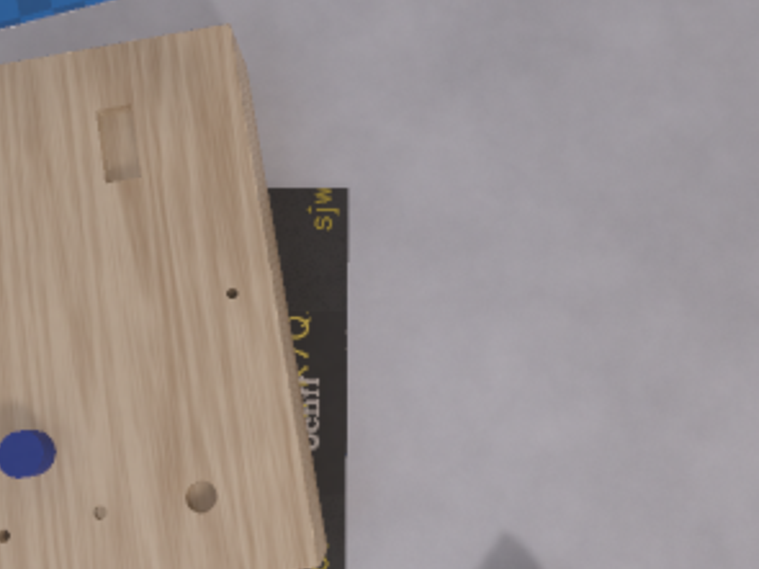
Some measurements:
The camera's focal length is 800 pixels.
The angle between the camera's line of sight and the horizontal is 80°.
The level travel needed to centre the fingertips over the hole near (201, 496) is 0.07 metres.
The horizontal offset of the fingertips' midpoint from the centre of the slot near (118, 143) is 0.18 metres.
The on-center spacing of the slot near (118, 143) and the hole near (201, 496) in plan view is 0.14 metres.
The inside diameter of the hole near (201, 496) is 0.01 metres.
